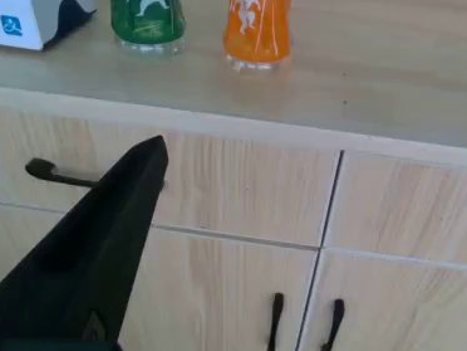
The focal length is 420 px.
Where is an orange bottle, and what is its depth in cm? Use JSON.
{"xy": [256, 33], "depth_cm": 36.4}
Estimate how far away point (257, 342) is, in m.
0.623
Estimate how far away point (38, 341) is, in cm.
6.2
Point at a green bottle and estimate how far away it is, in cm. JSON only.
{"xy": [147, 22], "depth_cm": 38.3}
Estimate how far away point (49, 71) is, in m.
0.384
